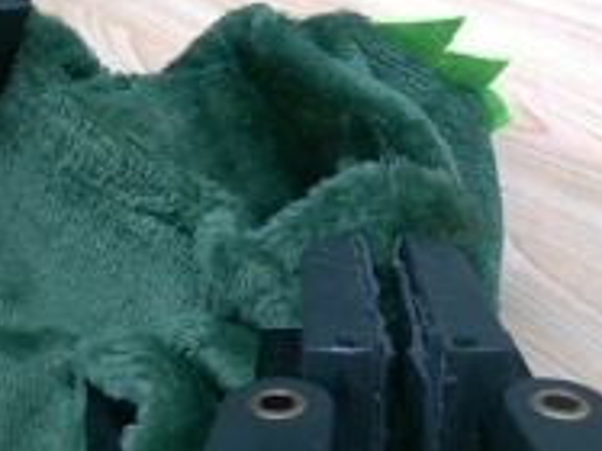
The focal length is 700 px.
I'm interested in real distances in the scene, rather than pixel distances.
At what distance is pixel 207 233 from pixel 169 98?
5.5 centimetres

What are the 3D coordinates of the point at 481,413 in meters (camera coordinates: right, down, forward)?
(0.020, 0.021, 0.076)

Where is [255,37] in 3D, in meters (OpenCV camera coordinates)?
(-0.010, -0.042, 0.159)

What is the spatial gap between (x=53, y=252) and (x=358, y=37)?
0.083 m

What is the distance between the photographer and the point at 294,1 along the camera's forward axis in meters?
0.330

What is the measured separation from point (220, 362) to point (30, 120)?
0.079m

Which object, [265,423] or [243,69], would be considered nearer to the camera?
[265,423]

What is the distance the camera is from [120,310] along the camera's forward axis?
0.128 meters

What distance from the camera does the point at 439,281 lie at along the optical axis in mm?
91

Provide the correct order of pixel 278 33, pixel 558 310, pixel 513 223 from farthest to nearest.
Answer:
1. pixel 513 223
2. pixel 558 310
3. pixel 278 33

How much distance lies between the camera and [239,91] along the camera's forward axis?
0.544 feet

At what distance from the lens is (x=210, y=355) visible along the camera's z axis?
0.102 meters

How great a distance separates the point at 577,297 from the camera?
212 mm

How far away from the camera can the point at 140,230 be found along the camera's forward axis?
13.4 centimetres

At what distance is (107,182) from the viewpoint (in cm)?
13.8

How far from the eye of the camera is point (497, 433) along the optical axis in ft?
0.235

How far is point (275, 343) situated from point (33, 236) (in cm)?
7.8

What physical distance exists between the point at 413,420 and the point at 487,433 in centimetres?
1.3

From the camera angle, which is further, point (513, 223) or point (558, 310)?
point (513, 223)

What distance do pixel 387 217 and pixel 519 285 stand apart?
4.88 inches

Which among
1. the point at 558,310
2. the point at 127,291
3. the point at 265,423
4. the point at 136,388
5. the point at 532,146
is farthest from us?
the point at 532,146

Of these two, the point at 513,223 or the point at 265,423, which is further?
the point at 513,223

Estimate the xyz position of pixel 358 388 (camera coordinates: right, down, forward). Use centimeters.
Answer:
(0.7, 1.8, 7.8)
